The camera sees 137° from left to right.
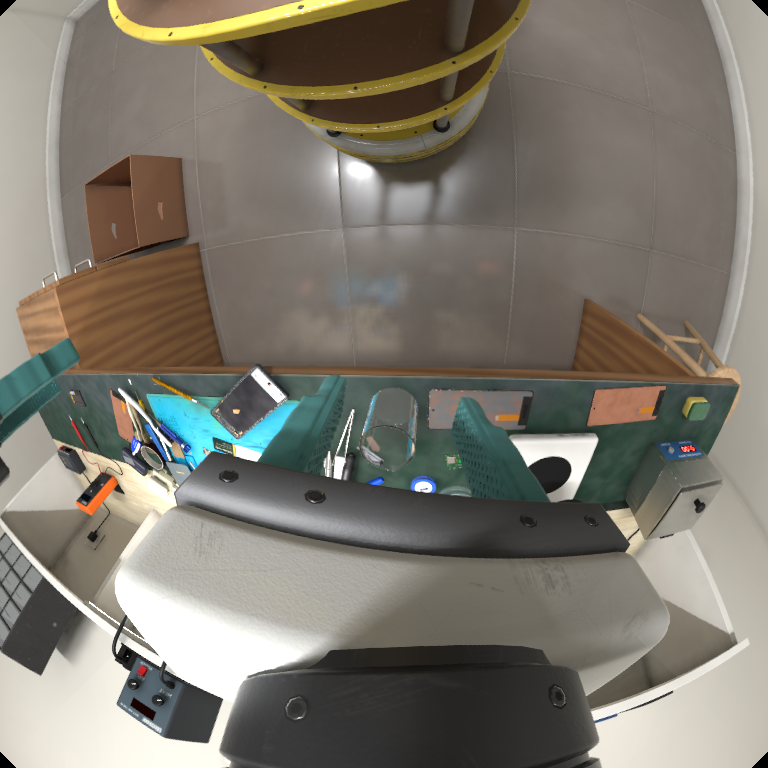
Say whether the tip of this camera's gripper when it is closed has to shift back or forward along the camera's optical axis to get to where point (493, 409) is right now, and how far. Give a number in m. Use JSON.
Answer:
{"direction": "forward", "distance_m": 0.265}

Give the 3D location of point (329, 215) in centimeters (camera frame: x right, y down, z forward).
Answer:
(-19.2, -59.5, 101.5)

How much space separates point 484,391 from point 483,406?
0.025 meters

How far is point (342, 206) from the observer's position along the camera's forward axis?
3.263 ft

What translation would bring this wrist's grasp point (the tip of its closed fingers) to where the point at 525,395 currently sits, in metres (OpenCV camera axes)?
(0.195, 0.004, 0.247)

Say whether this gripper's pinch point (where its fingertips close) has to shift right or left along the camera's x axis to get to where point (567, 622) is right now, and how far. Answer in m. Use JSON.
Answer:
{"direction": "right", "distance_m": 0.022}

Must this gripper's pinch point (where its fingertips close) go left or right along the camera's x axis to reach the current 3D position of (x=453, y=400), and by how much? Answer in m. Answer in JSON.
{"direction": "right", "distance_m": 0.090}

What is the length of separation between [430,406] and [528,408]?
14.8cm

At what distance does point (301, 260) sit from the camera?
1.107 meters

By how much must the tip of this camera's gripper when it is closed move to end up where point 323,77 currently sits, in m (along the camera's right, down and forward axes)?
(-0.097, -0.456, 0.122)

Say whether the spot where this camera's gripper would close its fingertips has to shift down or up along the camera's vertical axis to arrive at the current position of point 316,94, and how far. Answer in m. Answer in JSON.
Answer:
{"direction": "up", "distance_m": 0.433}

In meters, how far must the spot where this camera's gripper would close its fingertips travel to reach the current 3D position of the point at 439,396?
0.275

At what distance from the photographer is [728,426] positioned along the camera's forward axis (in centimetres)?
87.6

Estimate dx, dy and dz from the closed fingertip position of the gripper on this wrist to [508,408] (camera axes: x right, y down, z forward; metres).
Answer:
(0.173, 0.023, 0.261)

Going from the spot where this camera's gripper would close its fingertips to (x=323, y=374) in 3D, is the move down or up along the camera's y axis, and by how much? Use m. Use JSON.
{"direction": "up", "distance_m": 0.026}

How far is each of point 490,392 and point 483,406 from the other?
0.025 metres

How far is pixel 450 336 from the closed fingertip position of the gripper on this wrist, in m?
1.048

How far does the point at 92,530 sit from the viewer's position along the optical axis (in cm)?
83.0

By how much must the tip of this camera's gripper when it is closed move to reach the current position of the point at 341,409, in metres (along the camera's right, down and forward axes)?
(-0.033, 0.001, -0.010)

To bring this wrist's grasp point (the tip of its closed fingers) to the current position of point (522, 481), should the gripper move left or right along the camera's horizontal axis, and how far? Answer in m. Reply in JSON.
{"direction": "right", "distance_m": 0.039}
